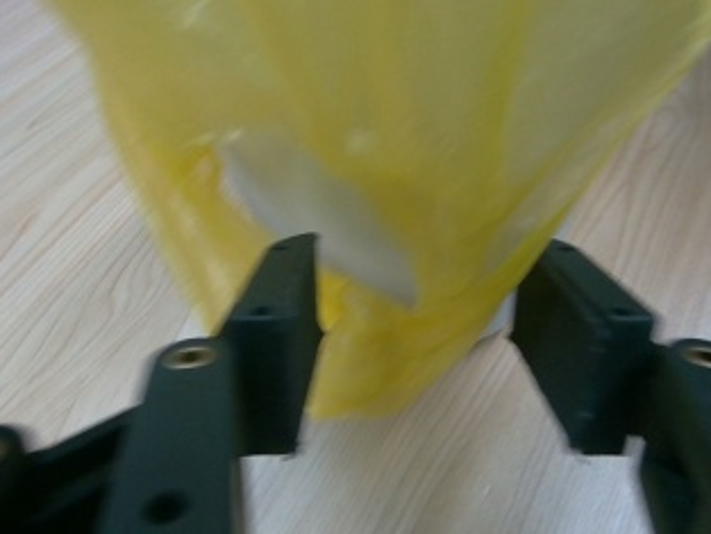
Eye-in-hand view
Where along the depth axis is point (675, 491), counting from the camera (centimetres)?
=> 6.5
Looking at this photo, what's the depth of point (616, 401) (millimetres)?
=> 76
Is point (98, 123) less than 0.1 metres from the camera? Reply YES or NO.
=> NO
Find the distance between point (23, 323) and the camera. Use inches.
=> 8.0
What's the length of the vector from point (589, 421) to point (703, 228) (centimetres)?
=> 14.4
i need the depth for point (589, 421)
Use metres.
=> 0.078
